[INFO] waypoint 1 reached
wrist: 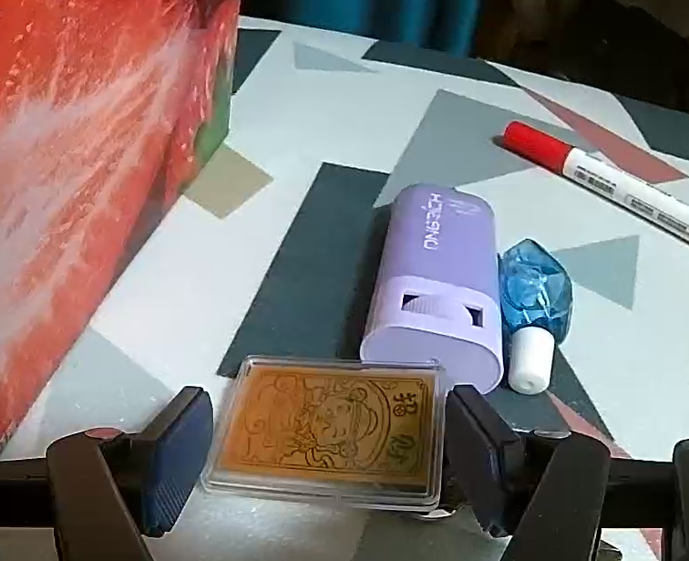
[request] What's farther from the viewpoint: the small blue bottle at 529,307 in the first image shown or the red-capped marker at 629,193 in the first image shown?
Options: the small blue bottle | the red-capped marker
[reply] the red-capped marker
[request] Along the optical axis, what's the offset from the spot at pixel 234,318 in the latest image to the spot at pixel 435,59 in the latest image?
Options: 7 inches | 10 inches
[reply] 10 inches
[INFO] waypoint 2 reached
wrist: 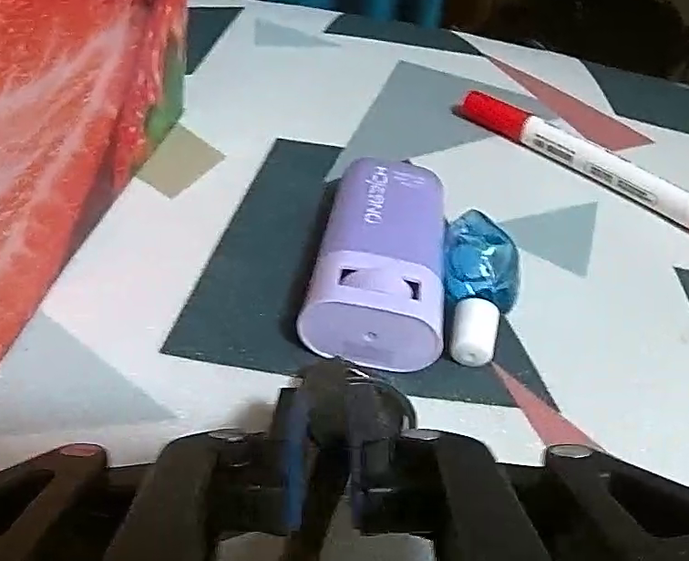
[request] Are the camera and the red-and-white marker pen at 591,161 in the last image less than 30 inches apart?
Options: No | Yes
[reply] Yes
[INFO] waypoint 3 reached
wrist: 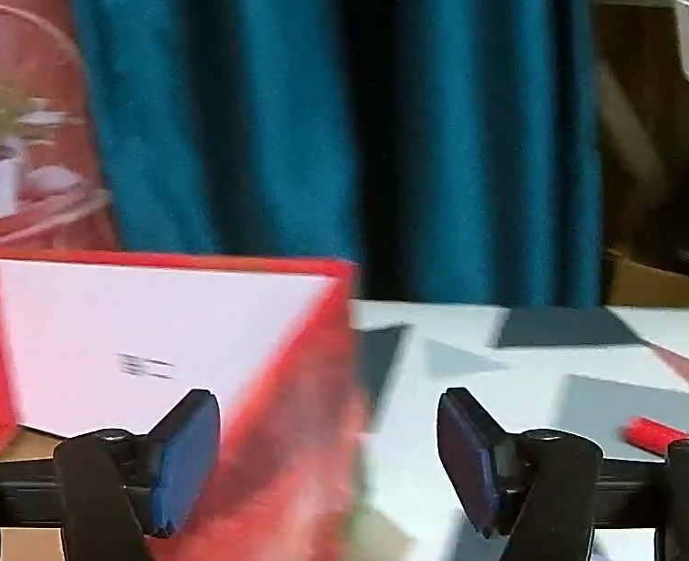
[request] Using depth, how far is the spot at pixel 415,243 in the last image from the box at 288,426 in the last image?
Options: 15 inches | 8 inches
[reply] 15 inches
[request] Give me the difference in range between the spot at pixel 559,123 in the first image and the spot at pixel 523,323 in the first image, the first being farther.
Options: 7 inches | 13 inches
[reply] 7 inches
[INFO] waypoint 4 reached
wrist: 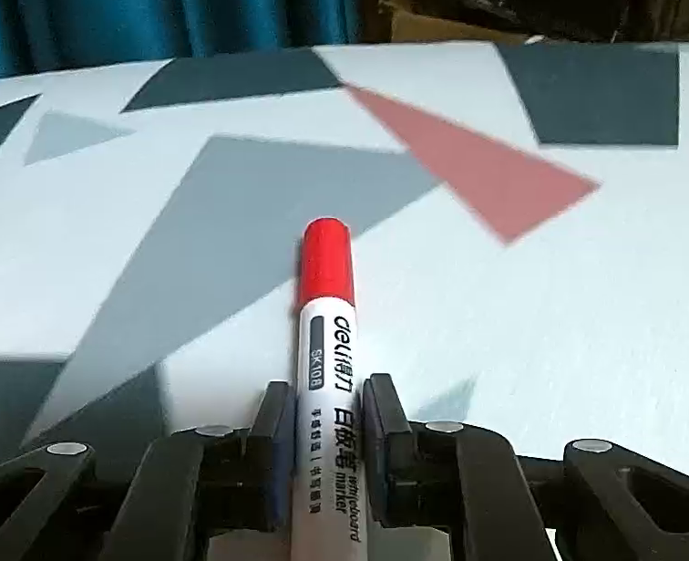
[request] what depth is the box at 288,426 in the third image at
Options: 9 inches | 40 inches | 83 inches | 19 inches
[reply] 9 inches
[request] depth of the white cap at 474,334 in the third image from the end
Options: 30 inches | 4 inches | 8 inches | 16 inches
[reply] 8 inches
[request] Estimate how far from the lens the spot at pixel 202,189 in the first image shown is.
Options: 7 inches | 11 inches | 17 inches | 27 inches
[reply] 11 inches
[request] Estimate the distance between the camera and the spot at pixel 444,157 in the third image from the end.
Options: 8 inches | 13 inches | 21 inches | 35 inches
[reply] 13 inches
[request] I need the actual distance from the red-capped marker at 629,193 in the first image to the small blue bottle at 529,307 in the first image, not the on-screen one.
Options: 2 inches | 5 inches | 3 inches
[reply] 5 inches
